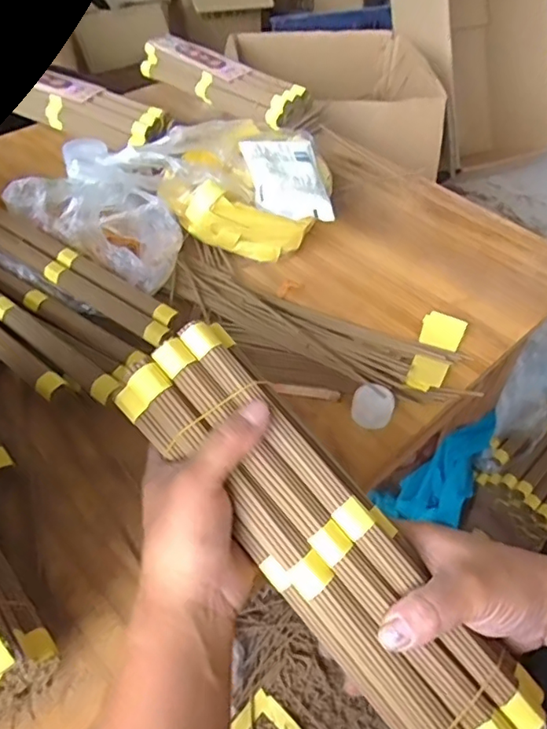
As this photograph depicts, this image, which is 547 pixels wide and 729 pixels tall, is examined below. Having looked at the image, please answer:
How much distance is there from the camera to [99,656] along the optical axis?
386mm

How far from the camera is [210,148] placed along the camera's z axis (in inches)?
26.92

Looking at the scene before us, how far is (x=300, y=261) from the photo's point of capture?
0.675 metres

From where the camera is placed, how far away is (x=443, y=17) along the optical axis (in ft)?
4.585

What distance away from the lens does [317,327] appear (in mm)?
585

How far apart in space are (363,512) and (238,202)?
417 mm

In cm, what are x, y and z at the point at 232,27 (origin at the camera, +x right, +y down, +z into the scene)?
(-12.2, -99.9, 165.6)

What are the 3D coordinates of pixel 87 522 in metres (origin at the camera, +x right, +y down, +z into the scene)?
(-0.149, 0.127, 0.450)

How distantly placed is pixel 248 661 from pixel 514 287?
1.946 ft

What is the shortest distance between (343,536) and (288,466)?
0.054 m

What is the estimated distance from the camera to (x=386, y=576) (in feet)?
1.100

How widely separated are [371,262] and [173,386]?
0.384 metres

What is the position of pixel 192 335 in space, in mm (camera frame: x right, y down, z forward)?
(-53, -19, 371)

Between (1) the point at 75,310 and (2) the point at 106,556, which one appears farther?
(1) the point at 75,310

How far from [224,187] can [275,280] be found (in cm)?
12.0

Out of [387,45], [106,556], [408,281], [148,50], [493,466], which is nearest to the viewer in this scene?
[106,556]

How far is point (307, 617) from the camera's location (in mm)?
339

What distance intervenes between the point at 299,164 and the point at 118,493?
457 millimetres

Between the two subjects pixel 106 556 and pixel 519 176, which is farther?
pixel 519 176

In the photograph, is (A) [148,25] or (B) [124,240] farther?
(A) [148,25]

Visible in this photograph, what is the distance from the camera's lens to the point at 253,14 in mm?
1662

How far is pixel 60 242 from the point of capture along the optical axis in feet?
2.053

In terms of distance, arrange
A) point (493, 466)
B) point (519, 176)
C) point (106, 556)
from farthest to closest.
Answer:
point (519, 176) → point (493, 466) → point (106, 556)
